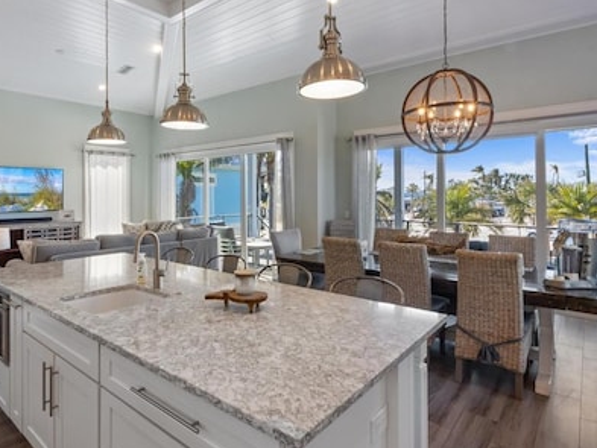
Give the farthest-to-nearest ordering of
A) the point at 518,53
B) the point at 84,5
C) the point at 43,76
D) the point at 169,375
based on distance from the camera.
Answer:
the point at 43,76, the point at 518,53, the point at 84,5, the point at 169,375

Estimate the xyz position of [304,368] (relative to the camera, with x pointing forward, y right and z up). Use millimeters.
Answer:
(1227, 9, -433)

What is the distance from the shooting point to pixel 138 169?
760 cm

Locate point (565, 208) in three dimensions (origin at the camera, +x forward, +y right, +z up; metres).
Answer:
(4.70, 2.93, 0.19)

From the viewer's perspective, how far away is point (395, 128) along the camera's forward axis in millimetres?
5274

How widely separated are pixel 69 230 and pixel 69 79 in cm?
246

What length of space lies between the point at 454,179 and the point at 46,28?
213 inches

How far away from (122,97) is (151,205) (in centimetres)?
224

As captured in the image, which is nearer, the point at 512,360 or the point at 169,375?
the point at 169,375

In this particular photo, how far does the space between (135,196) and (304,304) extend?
6.66 metres

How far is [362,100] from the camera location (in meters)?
5.65

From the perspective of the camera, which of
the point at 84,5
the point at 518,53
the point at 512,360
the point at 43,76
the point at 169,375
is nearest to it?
the point at 169,375

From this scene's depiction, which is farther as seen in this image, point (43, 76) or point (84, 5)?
point (43, 76)

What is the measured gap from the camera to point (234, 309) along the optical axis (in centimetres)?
180

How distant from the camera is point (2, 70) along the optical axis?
5099 mm

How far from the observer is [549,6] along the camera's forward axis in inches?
157

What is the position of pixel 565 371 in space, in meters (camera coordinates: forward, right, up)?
(3.37, 2.04, -1.12)

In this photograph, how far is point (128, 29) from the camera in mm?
4506

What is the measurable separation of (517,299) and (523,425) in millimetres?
748

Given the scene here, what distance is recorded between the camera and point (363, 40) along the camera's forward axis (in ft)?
15.4

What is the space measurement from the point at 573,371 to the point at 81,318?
3583 mm

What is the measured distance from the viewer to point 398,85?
210 inches
